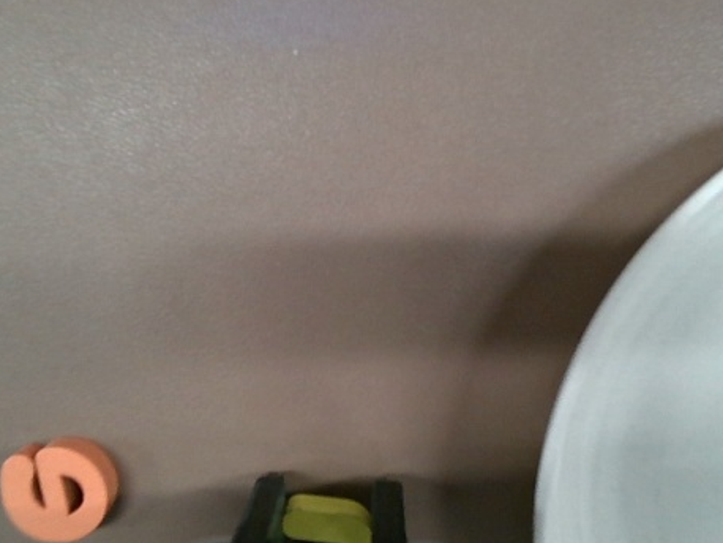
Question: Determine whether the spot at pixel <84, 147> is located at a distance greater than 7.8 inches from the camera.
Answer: No.

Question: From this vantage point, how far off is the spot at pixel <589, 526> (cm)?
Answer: Approx. 14.7 centimeters.

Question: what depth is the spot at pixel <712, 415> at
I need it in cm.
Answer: Approx. 15.1 centimeters.

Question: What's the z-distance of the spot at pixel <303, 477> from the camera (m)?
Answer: Approx. 0.157 meters.

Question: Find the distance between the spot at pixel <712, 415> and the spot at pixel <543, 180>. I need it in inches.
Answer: Approx. 2.9 inches.

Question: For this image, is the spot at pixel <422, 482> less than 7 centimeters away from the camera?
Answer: No.

